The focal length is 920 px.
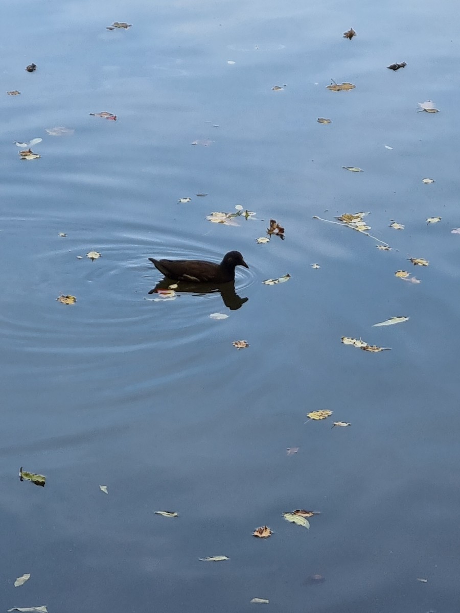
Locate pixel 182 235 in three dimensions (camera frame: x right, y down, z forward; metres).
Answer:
(-0.53, -0.80, 10.39)

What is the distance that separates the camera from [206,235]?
10492 mm

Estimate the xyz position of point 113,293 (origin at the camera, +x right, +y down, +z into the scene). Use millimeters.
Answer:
(-1161, -130, 9227)

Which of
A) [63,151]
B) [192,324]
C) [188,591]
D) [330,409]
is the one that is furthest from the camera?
[63,151]

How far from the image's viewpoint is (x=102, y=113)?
43.6ft

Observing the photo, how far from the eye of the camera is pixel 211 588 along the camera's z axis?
5.52 m

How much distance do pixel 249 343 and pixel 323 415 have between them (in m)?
1.33

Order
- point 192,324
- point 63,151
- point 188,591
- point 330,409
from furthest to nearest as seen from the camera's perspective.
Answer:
point 63,151, point 192,324, point 330,409, point 188,591

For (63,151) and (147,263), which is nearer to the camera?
(147,263)

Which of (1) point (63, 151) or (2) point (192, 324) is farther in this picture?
(1) point (63, 151)

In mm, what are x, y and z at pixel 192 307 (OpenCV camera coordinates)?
(-377, 8, 9281)

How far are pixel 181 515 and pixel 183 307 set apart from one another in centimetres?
338

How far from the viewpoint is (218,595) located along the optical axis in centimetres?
548

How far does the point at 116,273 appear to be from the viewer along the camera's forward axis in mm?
9641

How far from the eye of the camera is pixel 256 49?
15.9 m

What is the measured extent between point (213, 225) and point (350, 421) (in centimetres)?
401

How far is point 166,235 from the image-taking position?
10.4 meters

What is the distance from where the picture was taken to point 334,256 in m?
9.91

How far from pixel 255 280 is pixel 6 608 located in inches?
199

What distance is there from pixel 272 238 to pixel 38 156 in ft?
11.4

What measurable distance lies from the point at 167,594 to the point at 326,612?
3.08 feet

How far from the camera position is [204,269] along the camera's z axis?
31.4 feet
